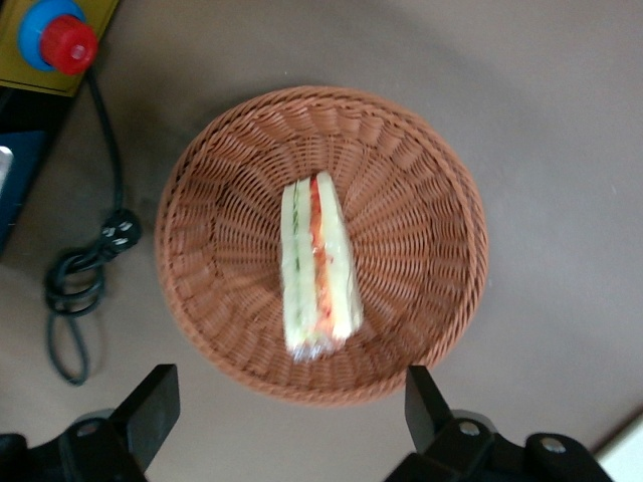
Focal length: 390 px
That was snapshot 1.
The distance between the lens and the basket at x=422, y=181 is 351 mm.
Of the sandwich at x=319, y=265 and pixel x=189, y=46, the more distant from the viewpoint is pixel x=189, y=46.
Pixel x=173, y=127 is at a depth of 372 mm.
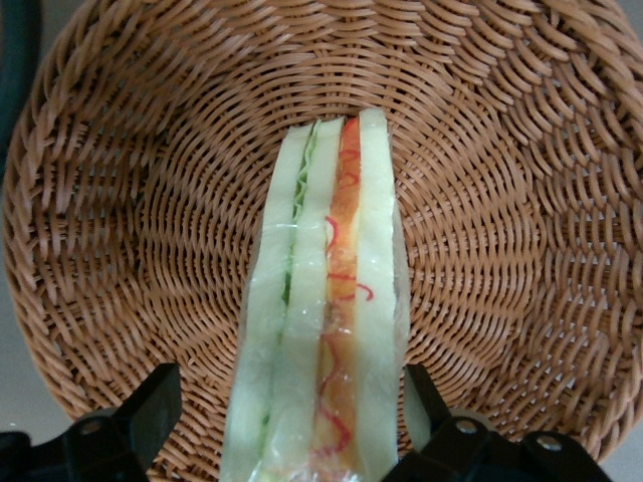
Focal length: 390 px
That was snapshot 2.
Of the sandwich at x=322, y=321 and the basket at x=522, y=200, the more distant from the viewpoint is the basket.
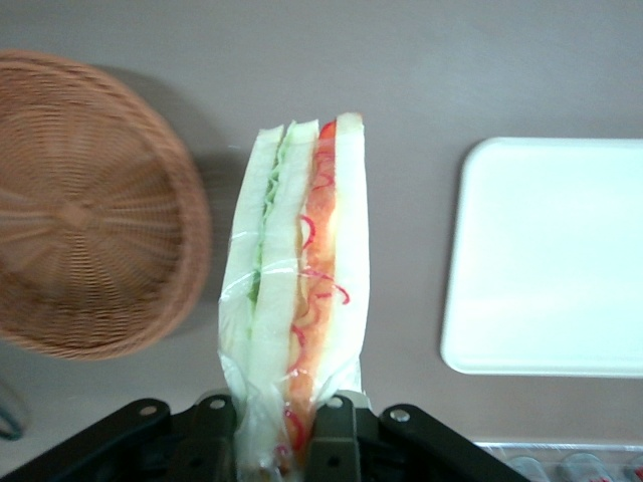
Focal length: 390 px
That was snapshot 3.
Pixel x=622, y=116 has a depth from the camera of 369 mm.
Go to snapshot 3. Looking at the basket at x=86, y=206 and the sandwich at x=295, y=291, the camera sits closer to the sandwich.
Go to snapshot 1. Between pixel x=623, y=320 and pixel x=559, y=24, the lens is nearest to pixel x=559, y=24.
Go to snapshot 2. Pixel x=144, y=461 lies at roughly 118 mm from the camera.
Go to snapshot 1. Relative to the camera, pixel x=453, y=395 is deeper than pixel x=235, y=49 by 80 mm.
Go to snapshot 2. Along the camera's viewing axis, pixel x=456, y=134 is 188 mm out.
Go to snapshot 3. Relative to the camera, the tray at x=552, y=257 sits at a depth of 413 mm.
